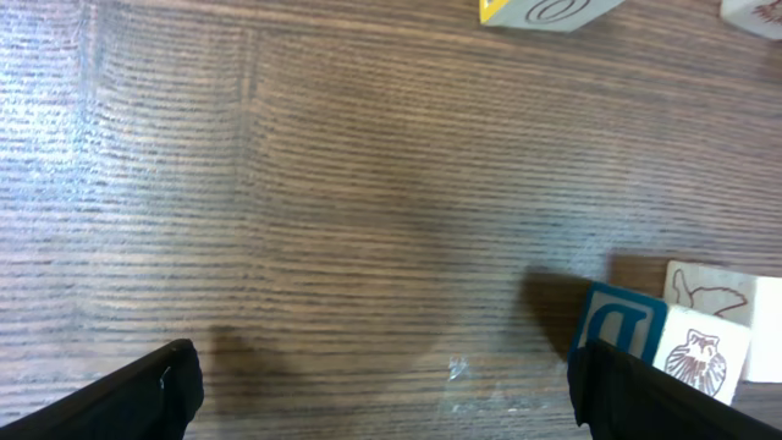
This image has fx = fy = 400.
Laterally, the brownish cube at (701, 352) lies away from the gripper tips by three inches to the right.
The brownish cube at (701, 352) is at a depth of four inches.
